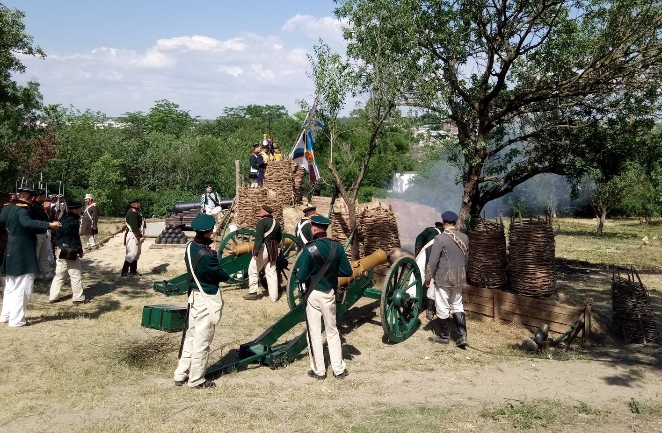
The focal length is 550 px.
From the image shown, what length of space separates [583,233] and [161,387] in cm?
2269

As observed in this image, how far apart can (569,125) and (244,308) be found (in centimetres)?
708

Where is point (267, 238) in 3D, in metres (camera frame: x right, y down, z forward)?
(-1.07, 0.38, 9.35)

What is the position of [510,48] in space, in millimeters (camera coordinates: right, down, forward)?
(3422, -3215, 10576)

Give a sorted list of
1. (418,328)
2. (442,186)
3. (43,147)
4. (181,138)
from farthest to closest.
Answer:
1. (181,138)
2. (442,186)
3. (43,147)
4. (418,328)

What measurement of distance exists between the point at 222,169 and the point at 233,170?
591 mm

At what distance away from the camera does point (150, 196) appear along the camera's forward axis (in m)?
28.6

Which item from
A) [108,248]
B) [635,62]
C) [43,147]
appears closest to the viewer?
[635,62]

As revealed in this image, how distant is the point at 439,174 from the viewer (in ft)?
108

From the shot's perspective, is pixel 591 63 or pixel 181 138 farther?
pixel 181 138

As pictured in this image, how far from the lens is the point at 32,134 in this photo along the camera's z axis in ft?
88.9

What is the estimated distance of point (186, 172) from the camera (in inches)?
1245

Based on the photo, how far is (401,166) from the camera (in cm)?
4466

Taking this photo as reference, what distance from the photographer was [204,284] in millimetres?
5438

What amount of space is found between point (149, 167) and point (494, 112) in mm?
25556

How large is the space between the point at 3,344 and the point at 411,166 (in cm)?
4114

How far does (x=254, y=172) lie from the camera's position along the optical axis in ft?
47.7

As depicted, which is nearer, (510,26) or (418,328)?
(418,328)

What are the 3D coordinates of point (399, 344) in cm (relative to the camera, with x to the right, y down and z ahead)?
(93, 173, 745)

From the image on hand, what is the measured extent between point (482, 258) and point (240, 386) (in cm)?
473

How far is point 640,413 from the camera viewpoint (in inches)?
191

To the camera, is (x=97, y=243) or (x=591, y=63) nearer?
(x=591, y=63)

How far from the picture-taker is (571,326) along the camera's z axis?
7.67 metres
